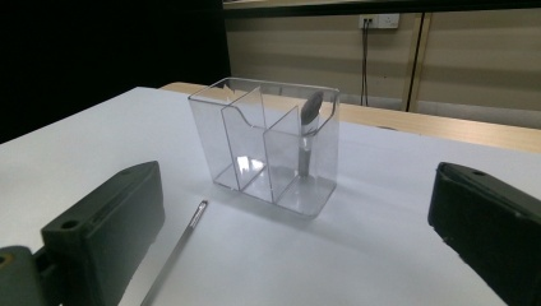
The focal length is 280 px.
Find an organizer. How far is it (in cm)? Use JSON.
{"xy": [271, 151], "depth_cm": 22.8}
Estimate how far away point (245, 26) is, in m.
1.592
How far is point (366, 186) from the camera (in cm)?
27.5
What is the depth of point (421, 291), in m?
0.184
